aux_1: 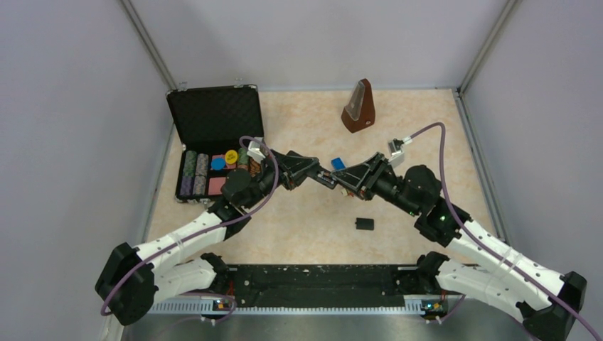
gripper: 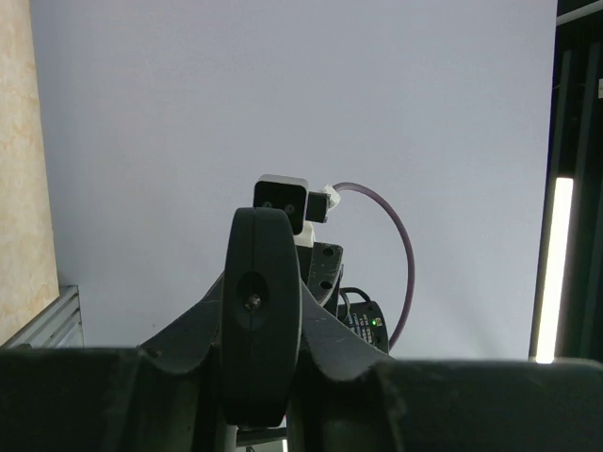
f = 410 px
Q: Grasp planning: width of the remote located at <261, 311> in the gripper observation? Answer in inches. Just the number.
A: 0.5
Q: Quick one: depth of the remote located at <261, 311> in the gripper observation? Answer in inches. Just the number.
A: 2.8
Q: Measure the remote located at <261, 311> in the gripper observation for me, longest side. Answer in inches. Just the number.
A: 1.6
